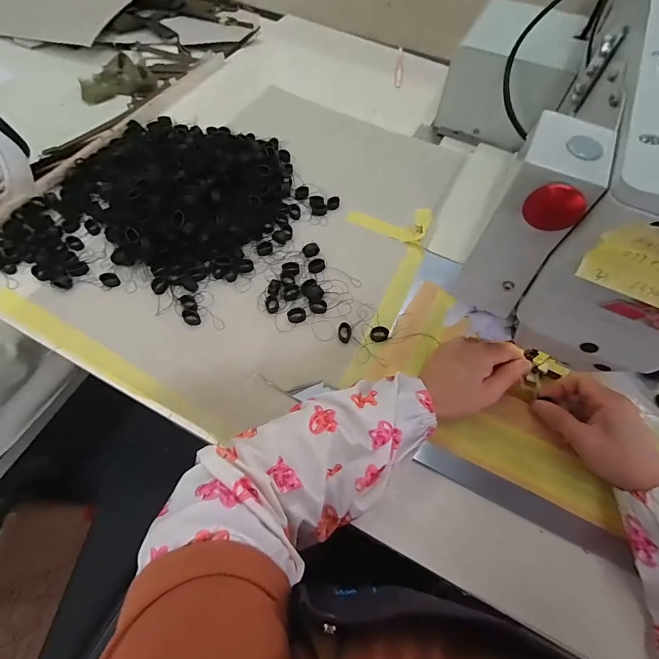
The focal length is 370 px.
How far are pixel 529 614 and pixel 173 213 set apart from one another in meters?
0.526

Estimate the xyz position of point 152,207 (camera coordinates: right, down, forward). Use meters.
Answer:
(-0.207, -0.143, 0.427)

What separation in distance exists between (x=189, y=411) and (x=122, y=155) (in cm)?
37.4

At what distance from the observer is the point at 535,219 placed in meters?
0.202

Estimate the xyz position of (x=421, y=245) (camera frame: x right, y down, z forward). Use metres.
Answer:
(0.121, -0.111, 0.480)

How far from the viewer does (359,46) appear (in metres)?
0.697

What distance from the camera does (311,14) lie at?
3.072 ft

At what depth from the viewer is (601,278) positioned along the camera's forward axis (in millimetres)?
202

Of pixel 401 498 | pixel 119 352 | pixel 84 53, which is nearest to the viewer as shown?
pixel 401 498

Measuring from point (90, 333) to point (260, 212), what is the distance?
249 millimetres

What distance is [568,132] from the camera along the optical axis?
0.643ft

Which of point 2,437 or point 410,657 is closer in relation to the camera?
point 410,657

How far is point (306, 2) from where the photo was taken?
91.8 cm

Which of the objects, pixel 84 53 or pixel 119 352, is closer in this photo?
pixel 119 352

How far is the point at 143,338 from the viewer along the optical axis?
39.9 centimetres

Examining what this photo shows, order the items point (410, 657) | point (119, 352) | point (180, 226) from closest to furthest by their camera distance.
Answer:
point (410, 657)
point (119, 352)
point (180, 226)

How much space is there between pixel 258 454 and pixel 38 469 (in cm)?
94.8

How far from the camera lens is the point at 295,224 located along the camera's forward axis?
493 mm

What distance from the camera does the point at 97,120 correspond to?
0.722m

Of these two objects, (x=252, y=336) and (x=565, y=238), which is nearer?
(x=565, y=238)

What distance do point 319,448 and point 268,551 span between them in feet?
0.270

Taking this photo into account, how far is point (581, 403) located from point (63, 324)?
0.544 m

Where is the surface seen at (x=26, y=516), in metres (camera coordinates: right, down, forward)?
(-0.674, 0.417, 0.812)
